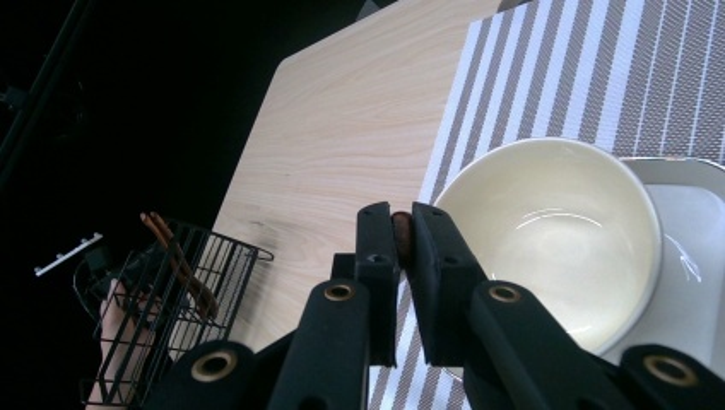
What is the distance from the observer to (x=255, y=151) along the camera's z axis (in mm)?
694

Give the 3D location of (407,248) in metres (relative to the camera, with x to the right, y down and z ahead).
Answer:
(0.013, 0.012, 0.105)

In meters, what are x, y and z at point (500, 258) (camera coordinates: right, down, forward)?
(0.090, 0.035, 0.242)

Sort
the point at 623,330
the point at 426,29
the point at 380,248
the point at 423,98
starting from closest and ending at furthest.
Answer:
the point at 380,248 < the point at 623,330 < the point at 423,98 < the point at 426,29

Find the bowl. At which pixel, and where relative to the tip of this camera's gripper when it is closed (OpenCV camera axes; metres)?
(554,231), offset (0.110, 0.010, 0.115)

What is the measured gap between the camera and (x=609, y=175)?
0.572ft

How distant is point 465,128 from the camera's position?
0.33 m

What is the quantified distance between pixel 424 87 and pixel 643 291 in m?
0.30

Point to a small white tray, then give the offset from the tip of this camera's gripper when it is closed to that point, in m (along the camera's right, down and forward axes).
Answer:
(693, 257), offset (0.157, 0.020, 0.073)

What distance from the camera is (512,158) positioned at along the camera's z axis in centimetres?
21.2

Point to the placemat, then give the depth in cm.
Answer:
(599, 69), 26.0 cm

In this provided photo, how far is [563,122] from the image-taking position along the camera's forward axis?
0.872ft

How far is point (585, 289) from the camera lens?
20.9cm

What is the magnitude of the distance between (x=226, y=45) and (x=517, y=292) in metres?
1.39

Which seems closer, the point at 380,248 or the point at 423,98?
the point at 380,248

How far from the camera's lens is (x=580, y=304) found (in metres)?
0.21

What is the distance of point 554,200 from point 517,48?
16.9 cm

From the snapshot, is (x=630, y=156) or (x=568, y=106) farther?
(x=568, y=106)

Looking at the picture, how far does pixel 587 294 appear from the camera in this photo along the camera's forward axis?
0.679 ft

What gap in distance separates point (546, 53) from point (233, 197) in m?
0.56
